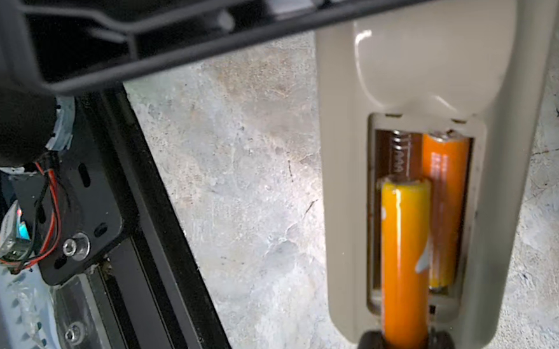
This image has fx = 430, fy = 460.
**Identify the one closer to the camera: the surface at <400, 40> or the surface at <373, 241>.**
The surface at <400, 40>.

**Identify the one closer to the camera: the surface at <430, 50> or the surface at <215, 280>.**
The surface at <430, 50>.

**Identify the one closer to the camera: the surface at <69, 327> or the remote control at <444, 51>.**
The remote control at <444, 51>.

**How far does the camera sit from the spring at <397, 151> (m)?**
0.092 metres.

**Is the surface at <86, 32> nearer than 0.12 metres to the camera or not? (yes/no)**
Yes.

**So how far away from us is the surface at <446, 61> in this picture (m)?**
0.073 metres.

